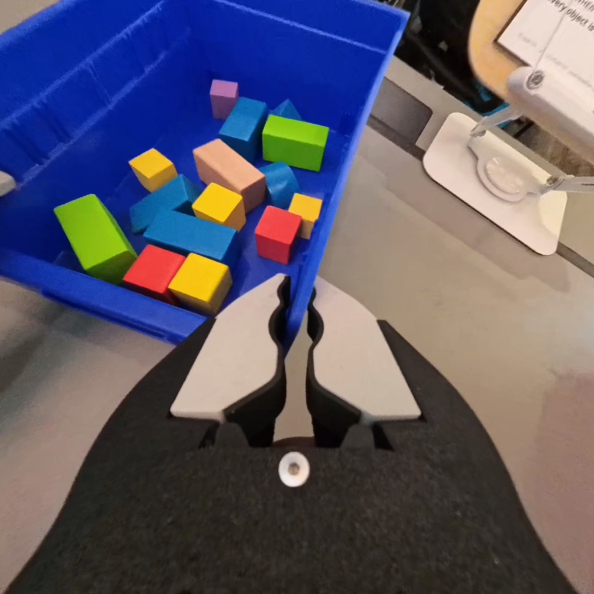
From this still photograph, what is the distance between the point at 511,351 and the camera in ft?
0.936

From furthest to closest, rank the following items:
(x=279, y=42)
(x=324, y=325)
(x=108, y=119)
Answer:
(x=279, y=42) > (x=108, y=119) > (x=324, y=325)

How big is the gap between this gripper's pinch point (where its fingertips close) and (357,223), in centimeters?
18.2

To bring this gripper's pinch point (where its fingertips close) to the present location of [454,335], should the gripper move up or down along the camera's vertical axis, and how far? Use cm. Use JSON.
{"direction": "down", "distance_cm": 5.2}

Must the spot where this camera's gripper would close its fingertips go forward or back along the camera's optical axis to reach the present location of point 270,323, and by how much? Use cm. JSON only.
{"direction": "back", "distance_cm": 5.0}

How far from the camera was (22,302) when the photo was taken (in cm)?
19.5

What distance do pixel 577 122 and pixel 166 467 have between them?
1.172 ft

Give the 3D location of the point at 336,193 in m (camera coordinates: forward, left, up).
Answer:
(0.125, -0.020, 0.052)

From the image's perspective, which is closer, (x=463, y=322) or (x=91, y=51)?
(x=91, y=51)

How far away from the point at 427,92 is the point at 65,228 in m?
0.520

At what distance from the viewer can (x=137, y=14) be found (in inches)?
7.70

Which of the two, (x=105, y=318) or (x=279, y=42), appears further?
(x=279, y=42)

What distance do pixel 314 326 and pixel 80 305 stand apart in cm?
15.0

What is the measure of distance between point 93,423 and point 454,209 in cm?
44.5

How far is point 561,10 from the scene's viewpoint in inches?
7.71

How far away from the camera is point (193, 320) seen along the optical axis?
0.460 feet

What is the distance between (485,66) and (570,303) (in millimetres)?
307

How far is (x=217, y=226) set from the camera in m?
0.188

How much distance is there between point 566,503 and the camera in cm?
24.4

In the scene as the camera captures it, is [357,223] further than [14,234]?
Yes

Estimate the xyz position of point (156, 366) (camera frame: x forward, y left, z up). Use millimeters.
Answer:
(75, 42, -21)

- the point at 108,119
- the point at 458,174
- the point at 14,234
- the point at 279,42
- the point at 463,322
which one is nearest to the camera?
the point at 14,234

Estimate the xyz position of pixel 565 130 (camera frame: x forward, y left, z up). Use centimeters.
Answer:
(22.4, -24.1, 15.0)

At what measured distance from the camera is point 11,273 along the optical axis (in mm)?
140

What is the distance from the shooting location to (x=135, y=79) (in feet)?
0.693

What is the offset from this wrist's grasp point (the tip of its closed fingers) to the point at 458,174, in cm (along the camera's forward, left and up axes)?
(20.9, -22.9, 16.3)

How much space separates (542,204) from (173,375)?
20.87 inches
